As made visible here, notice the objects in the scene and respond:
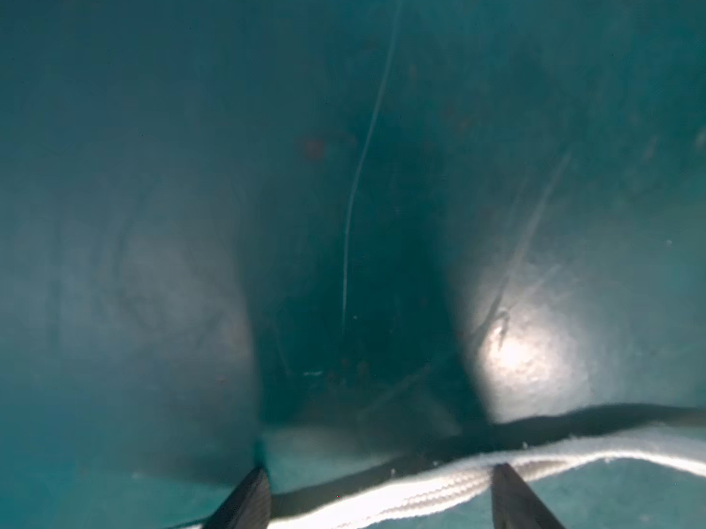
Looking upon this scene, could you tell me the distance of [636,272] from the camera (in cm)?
6.7

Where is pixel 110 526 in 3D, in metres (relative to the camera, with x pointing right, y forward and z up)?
(-0.078, 0.108, -0.079)

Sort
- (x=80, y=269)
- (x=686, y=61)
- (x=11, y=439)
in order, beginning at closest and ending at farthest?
(x=686, y=61) < (x=80, y=269) < (x=11, y=439)

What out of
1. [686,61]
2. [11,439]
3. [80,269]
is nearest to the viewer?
[686,61]

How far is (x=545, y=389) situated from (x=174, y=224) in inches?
3.71

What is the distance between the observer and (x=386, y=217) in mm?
67

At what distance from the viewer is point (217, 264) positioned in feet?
0.239

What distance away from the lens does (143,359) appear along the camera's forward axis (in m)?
0.083

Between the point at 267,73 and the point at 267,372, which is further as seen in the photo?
the point at 267,372

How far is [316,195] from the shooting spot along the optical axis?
66mm

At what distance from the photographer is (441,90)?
0.058m

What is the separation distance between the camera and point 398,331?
76mm

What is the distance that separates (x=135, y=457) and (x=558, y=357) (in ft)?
0.388

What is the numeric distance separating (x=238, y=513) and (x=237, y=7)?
9.3cm

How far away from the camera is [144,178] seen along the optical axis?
0.068m

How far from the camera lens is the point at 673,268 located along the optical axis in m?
0.066

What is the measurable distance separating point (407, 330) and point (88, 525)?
0.122 meters

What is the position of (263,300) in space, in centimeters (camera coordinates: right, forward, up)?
(-2.0, 7.5, -0.8)

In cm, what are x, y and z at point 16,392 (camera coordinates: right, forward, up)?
(-8.5, 8.9, -3.1)

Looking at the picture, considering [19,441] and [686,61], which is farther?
[19,441]

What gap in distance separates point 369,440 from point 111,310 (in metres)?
0.070

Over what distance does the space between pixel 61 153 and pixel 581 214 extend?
0.102 m

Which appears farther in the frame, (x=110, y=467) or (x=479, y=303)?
(x=110, y=467)
